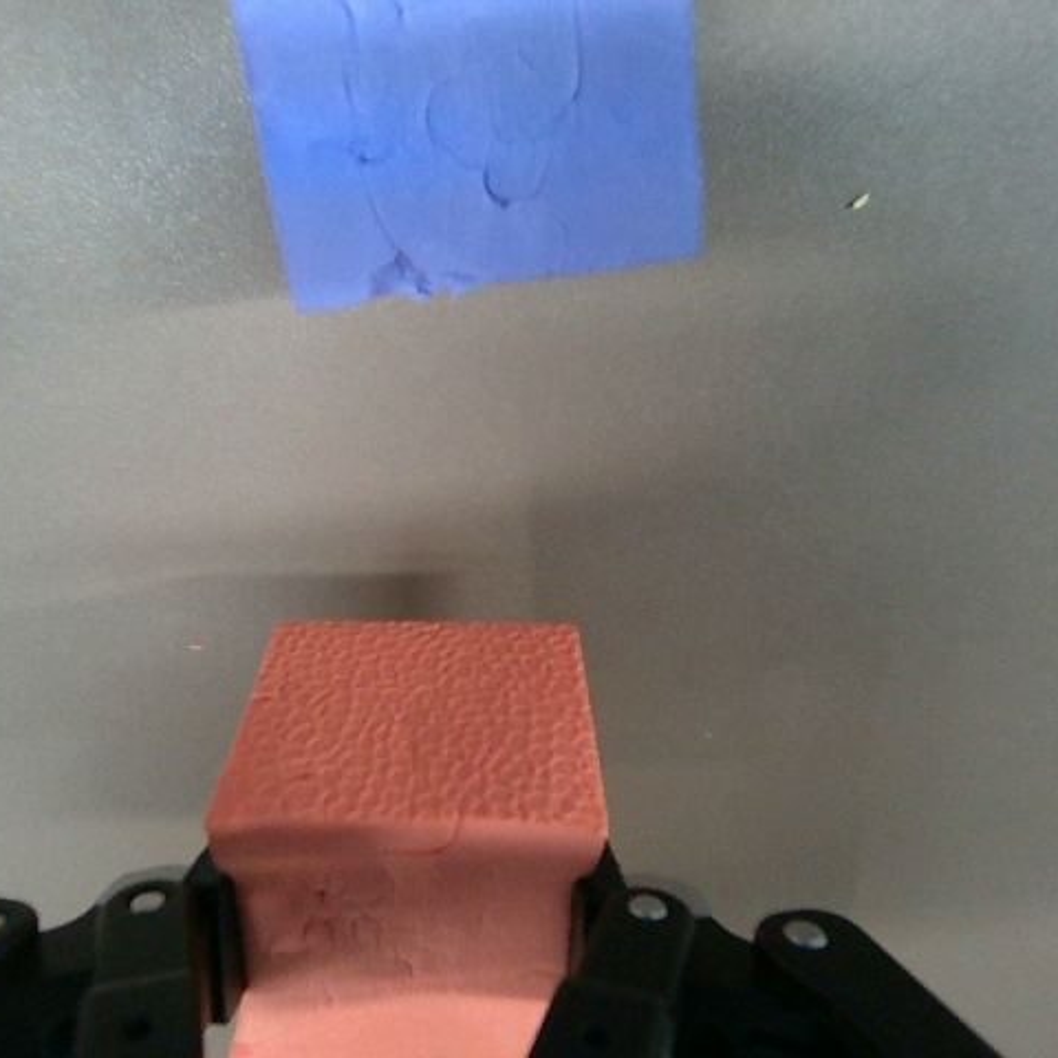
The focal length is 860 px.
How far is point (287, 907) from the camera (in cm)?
12.3
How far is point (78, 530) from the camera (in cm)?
19.9
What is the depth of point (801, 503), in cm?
20.5
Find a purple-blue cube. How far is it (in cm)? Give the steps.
Location: (470, 137)
Endpoints: (261, 157), (696, 132)
Apparent size = √((696 - 261)² + (157 - 132)²) = 436 px
Actual size ≈ 6.0 cm
Depth = focal length × actual size / apparent size = 860 × 6.0 / 436 = 11.8 cm
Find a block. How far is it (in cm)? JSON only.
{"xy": [404, 849], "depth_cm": 12.0}
